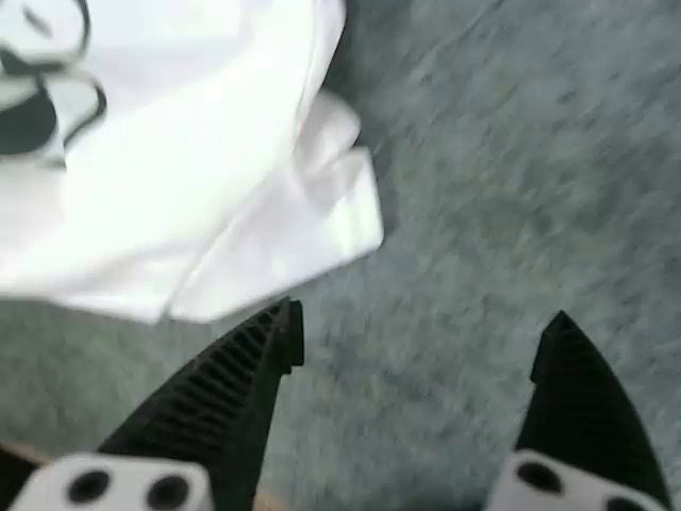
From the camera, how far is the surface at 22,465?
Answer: Somewhere near 0.267 meters.
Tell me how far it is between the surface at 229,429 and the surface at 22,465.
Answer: They're about 0.251 meters apart.
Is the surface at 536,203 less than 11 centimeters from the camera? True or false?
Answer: False
